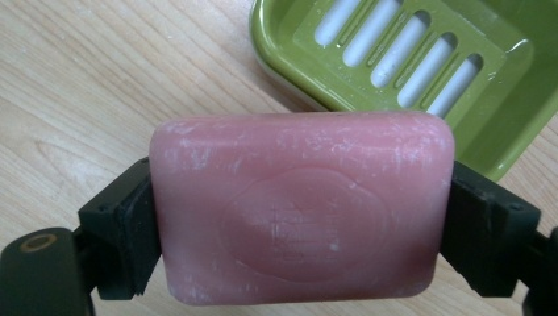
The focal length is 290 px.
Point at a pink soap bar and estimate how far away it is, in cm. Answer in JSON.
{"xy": [300, 196], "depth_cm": 6.8}
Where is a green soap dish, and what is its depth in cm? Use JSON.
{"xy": [452, 58], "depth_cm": 14.2}
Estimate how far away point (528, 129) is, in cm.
11.9
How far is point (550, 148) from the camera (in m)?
0.16
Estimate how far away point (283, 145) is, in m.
0.07
